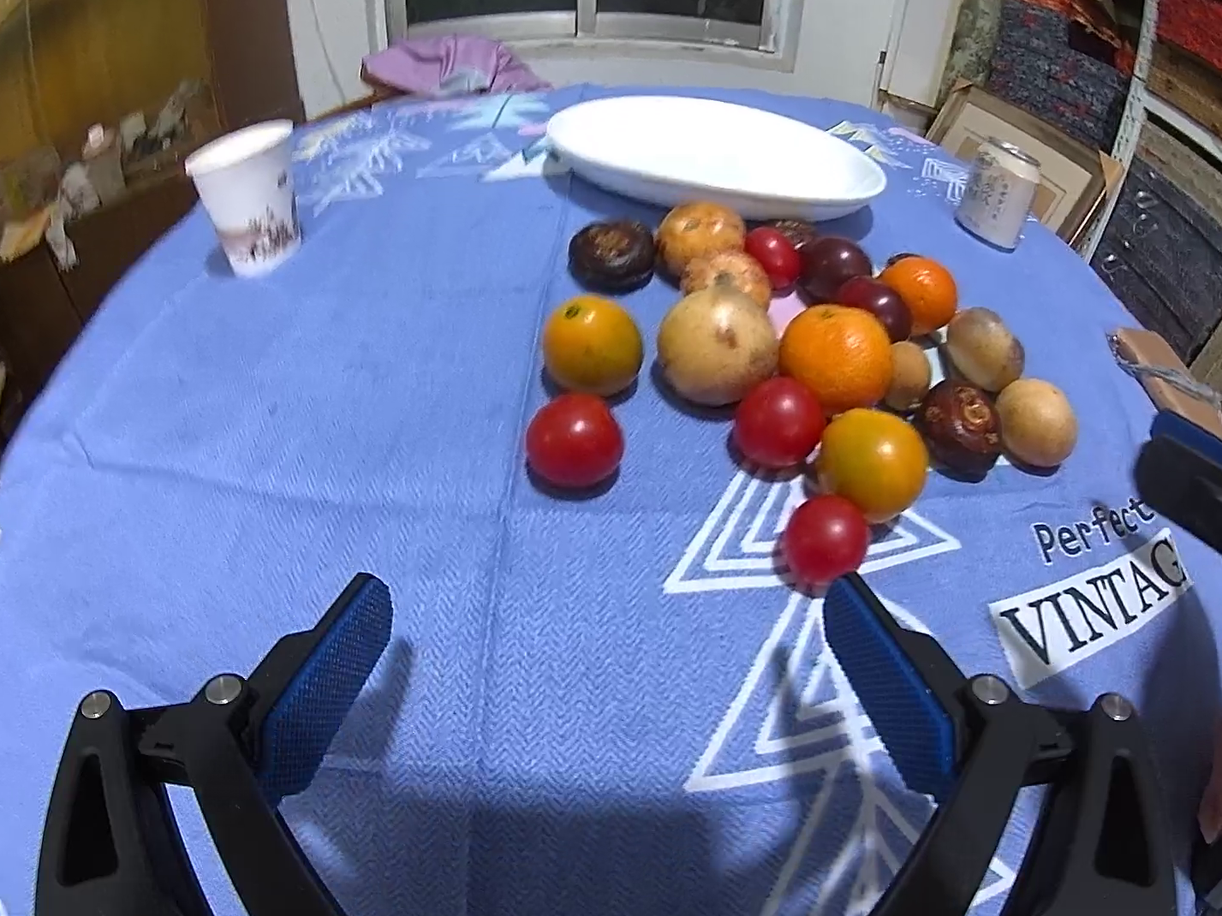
<question>Ignore everything else; how wide is the red cherry tomato at column 573, row 442? Reply in plain English.</question>
<answer>To fit around the red cherry tomato at column 573, row 442, the fingers should spread 30 mm.</answer>
<question>what depth is the paper cup at
Reply in plain English.</question>
<answer>In camera coordinates, the paper cup has a depth of 222 mm.</answer>
